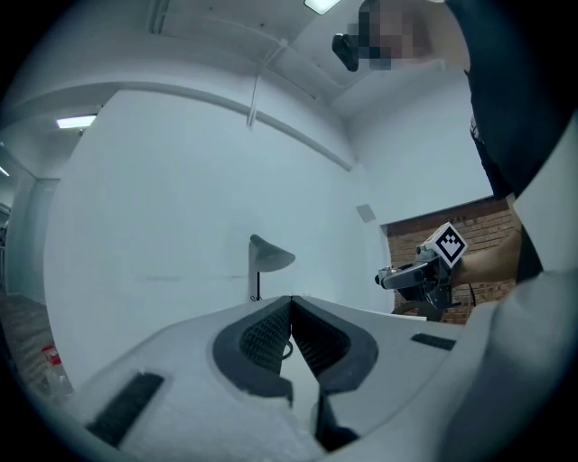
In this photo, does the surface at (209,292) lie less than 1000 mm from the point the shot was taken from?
Yes
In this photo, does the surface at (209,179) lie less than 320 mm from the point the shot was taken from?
No
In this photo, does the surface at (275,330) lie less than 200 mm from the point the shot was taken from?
Yes
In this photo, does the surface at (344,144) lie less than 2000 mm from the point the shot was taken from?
Yes
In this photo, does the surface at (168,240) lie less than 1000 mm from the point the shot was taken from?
Yes
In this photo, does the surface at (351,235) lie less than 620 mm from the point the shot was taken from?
No
